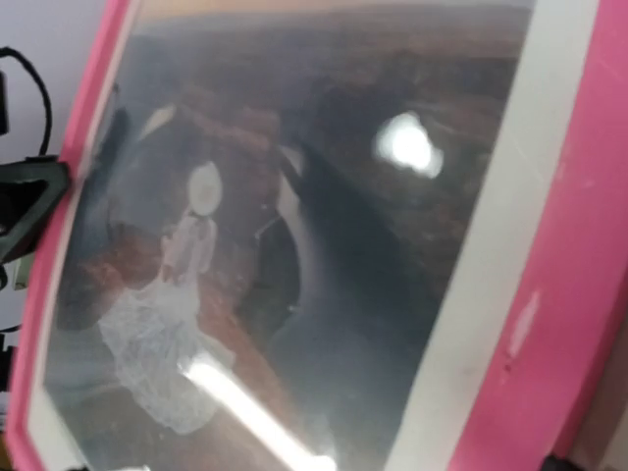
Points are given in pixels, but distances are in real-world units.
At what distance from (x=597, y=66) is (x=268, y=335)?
0.126 meters

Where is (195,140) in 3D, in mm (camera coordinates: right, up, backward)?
(-51, 42, -219)

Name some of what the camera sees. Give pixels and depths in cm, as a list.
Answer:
- pink moulding (579,245): 9.7 cm

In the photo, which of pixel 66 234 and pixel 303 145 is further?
pixel 66 234

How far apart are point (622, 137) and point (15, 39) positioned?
2.568ft

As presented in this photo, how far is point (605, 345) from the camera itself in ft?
0.297

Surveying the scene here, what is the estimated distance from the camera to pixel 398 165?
0.147 m

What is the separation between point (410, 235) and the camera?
0.140m

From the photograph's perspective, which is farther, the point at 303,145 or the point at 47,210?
the point at 47,210

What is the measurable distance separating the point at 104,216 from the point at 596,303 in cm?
24.7

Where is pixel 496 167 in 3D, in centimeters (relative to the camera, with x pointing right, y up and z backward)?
(4.9, 1.8, -12.6)

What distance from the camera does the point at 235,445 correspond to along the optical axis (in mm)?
173

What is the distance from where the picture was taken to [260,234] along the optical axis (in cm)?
17.9

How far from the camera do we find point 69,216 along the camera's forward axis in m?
0.299

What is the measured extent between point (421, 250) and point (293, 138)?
2.56 inches

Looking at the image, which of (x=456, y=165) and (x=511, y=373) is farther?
(x=456, y=165)

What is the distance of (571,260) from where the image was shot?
0.322ft

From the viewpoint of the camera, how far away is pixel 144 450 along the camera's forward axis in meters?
0.214
